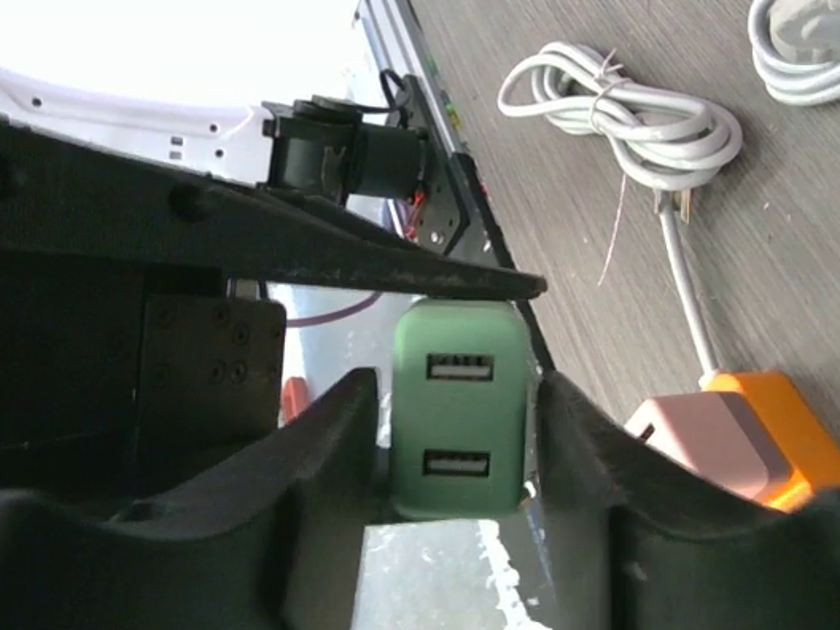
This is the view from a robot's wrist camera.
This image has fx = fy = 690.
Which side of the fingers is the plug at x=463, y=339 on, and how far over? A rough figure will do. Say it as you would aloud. Right: two millimetres.
